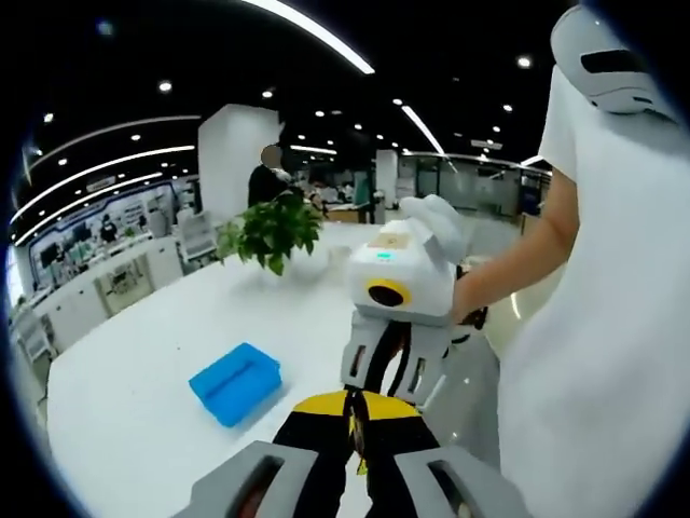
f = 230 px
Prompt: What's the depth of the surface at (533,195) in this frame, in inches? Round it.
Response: Roughly 179in from the viewpoint.

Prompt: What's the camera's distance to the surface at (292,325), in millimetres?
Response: Around 596mm.

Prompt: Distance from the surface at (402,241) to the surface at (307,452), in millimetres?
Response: Close to 118mm.

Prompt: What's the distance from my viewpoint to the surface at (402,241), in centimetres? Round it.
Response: I'd say 13cm.

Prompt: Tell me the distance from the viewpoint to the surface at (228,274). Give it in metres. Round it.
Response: Approximately 0.93m.

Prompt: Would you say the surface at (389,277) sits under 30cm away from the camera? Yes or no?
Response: Yes

